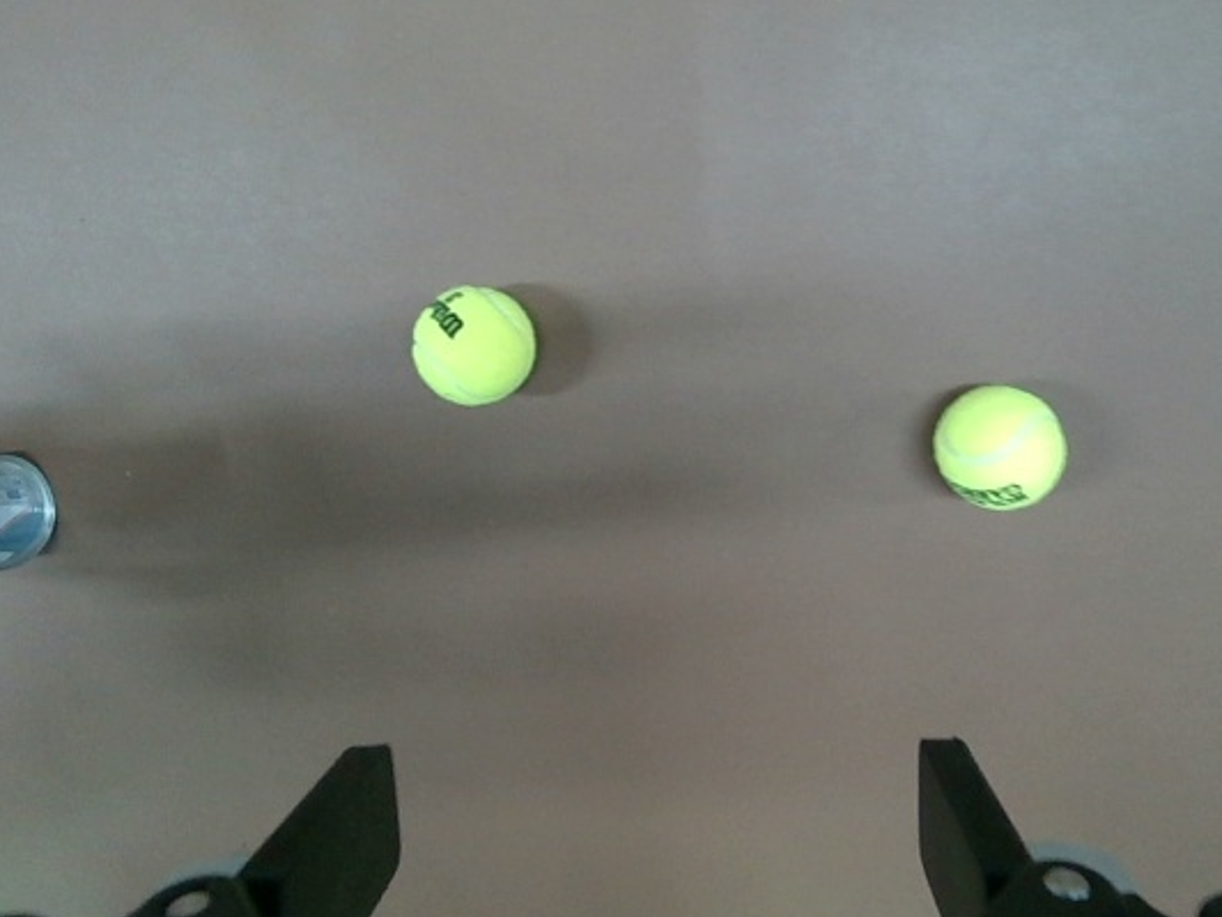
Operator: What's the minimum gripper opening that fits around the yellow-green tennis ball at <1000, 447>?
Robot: Approx. 6.8 centimetres
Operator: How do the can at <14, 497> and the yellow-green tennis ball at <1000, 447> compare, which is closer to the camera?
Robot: The yellow-green tennis ball
